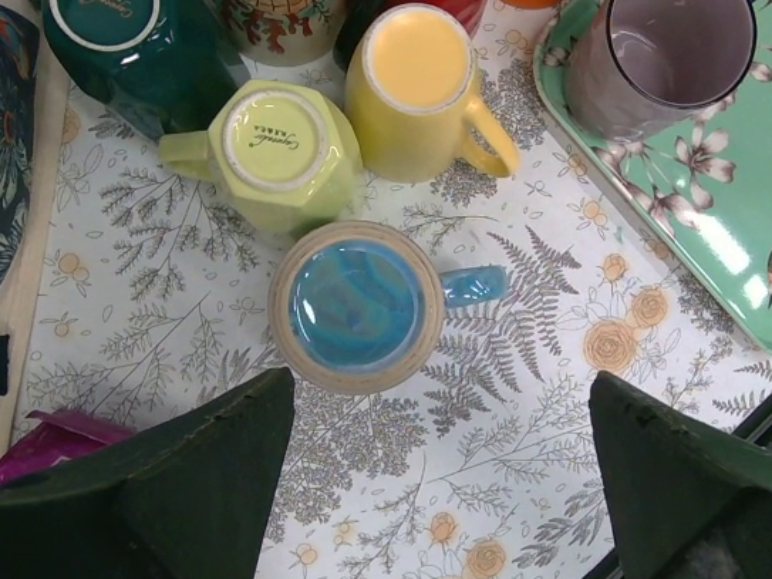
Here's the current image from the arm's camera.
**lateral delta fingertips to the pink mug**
Something like 150 millimetres right.

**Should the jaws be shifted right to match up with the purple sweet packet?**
No.

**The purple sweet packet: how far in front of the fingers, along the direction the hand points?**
63 millimetres in the pointing direction.

